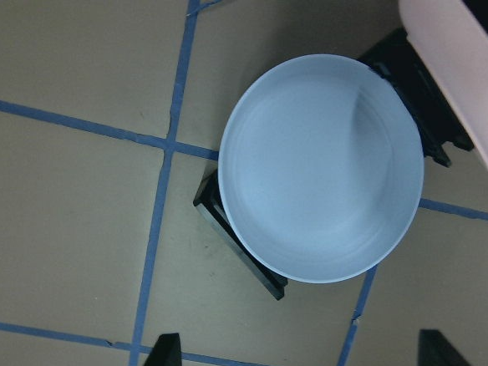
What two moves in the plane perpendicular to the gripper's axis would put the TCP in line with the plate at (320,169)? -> right by 3.9 cm and up by 6.4 cm
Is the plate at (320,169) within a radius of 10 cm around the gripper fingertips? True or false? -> false
